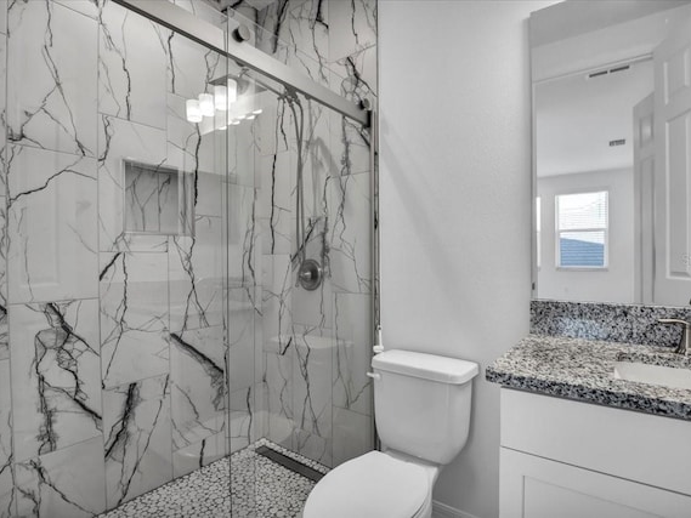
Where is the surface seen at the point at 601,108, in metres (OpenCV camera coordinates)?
(0.90, -0.53, 1.36)

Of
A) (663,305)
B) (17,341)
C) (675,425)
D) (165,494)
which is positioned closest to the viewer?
(675,425)

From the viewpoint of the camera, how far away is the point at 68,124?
1.67 meters

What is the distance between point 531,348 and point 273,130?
1186 millimetres

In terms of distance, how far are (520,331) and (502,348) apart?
101 millimetres

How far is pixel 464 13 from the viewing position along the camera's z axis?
1.61 metres

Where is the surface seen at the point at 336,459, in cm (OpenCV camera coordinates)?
(-4, 90, 178)

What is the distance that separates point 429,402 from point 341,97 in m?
1.34

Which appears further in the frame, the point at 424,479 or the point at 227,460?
the point at 227,460

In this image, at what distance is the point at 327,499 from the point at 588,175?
4.58ft

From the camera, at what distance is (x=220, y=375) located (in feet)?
5.84

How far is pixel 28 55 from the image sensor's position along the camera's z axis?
5.16 feet

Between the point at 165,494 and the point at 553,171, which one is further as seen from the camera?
the point at 165,494

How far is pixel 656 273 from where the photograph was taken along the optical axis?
1275mm

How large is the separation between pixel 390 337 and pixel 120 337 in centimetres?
124

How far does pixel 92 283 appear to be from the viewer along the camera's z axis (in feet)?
5.72

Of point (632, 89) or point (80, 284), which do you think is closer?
point (632, 89)

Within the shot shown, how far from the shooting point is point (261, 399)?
156cm

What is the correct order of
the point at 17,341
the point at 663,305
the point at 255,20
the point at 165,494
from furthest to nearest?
the point at 255,20 → the point at 165,494 → the point at 17,341 → the point at 663,305

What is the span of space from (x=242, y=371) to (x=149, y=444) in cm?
77

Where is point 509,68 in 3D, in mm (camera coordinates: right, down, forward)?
(634, -736, 1508)

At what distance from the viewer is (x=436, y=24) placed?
5.52 feet

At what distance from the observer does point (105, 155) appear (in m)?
1.77
